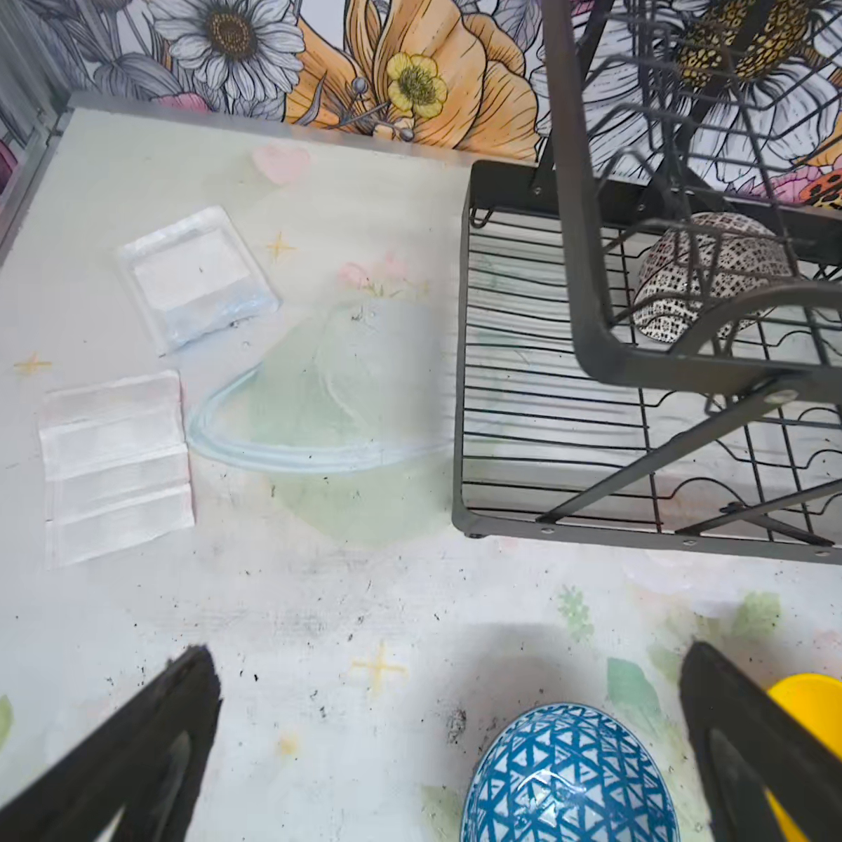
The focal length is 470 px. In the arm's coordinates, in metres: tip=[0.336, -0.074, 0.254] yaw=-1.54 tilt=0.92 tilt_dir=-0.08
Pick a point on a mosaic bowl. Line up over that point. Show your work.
Mosaic bowl: pixel (569, 776)
Spot straight below the gripper: (395, 659)
Error right in the picture ≈ 0.108 m
Error up in the picture ≈ -0.061 m
Picture right, in the arm's axes = (cos(yaw), sin(yaw)) = (cos(-1.54), sin(-1.54)) = (0.031, -1.000)
Picture up, in the arm's axes = (-sin(yaw), cos(yaw)) = (1.000, 0.031)
Move = error right × picture right + error up × picture up = 0.108 × (0.031, -1.000) + (-0.061) × (1.000, 0.031) = (-0.058, -0.110) m
Goal = tip + move = (0.336, -0.074) + (-0.058, -0.110) = (0.278, -0.184) m
Length of the move = √((-0.058)² + (-0.110)²) = 0.124 m
Lined up before the move (within 0.02 m)? 0.124 ≥ 0.02, so no
